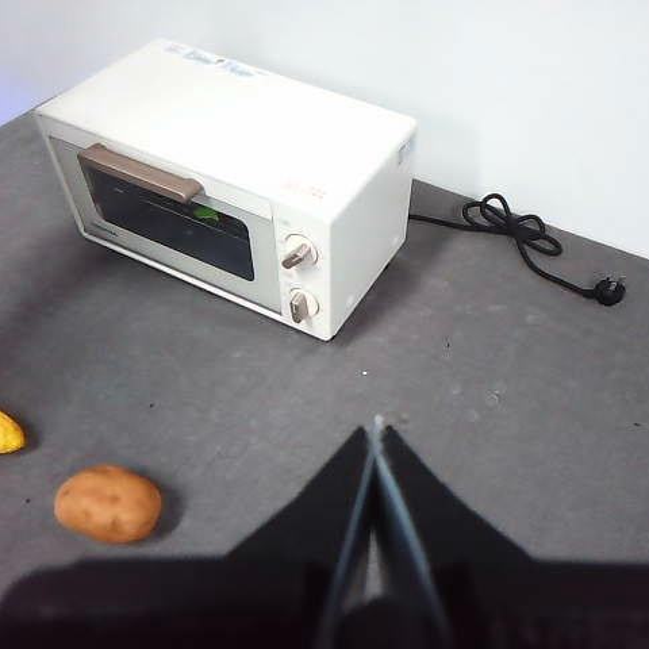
Query: The oven: how wide? Don't use digits.
Result: twenty-seven centimetres
Query: Give me the direct distance from the oven at (327, 150) to the eggplant at (207, 215). Don't use digits.
Result: fourteen centimetres
Query: Length of the oven? Don't use digits.
Result: forty-two centimetres
